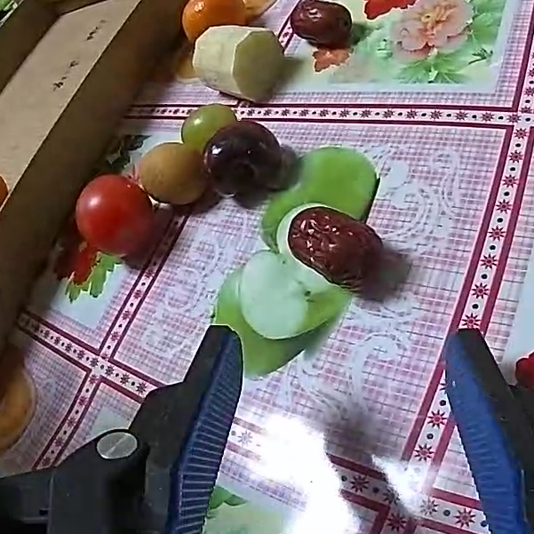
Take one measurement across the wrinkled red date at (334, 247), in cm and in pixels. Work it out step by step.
Physical size ≈ 1.8 cm
Edges: (321, 275), (351, 217)
Apparent size = √((351 − 321)² + (275 − 217)²) = 65 px
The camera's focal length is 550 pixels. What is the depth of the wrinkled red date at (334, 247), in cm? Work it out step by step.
Depth = focal length × physical size / apparent size = 550 × 1.8 / 65 = 15.2 cm
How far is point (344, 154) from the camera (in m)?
0.20
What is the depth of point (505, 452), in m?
0.08
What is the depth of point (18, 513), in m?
0.06
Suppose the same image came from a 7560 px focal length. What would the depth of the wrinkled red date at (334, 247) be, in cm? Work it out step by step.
Depth = focal length × physical size / apparent size = 7560 × 1.8 / 65 = 209.4 cm
